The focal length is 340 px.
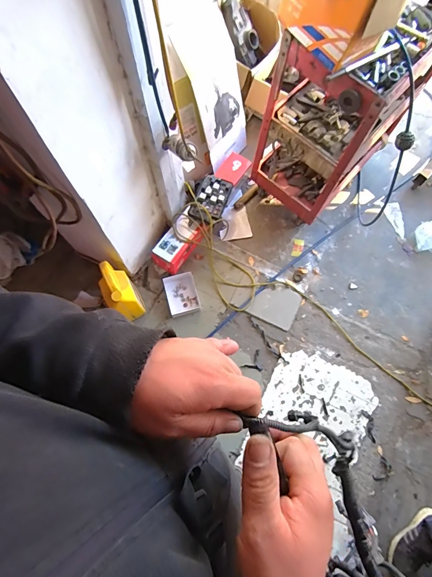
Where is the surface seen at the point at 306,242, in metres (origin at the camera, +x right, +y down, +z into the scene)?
(0.467, -0.236, 1.682)

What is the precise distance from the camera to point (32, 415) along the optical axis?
0.798 ft

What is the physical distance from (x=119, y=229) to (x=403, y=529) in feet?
5.221

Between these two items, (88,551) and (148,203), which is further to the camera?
(148,203)

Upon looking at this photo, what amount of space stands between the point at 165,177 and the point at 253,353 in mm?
815

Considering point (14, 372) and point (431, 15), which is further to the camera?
point (431, 15)

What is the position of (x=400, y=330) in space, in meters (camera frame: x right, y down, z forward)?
(0.885, 0.197, 1.538)

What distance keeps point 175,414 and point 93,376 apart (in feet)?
0.244

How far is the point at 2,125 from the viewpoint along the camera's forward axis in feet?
2.481

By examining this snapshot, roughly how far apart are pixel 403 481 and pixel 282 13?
5.610ft

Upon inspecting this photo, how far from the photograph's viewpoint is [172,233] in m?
1.542

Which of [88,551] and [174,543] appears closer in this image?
[88,551]

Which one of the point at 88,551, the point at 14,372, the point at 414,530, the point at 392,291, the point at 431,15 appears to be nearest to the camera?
the point at 88,551

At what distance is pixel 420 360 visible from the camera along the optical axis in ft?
4.887

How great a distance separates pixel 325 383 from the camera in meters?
1.447

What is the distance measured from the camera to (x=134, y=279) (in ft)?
5.253

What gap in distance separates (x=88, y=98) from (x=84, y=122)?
0.055m

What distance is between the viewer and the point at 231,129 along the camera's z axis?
1.687 meters

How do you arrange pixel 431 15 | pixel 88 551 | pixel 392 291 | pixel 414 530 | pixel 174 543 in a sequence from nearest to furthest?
1. pixel 88 551
2. pixel 174 543
3. pixel 431 15
4. pixel 414 530
5. pixel 392 291

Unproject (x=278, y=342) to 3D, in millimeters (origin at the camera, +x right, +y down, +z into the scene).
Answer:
(292, 242, 1508)

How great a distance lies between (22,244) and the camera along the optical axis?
5.042 ft

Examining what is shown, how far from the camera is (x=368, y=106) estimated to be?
0.969 m

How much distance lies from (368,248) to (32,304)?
169.5 centimetres
